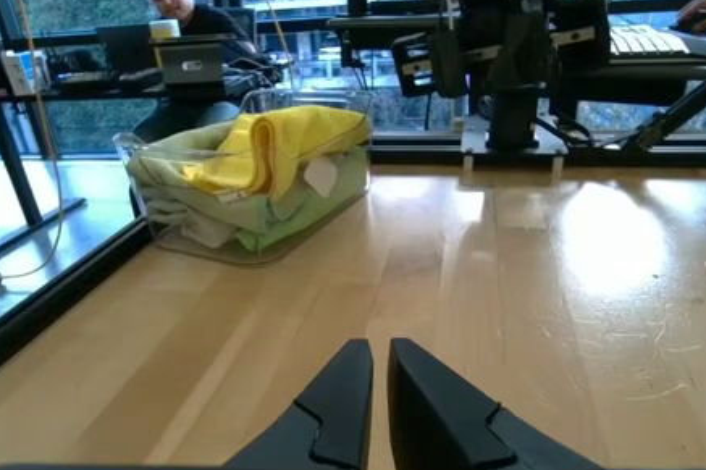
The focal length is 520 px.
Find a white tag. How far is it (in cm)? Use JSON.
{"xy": [320, 172], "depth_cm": 51.5}
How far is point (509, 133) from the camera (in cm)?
64.3
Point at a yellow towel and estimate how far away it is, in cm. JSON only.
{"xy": [281, 138], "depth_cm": 46.3}
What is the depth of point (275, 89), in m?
2.080
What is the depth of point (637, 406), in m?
0.287
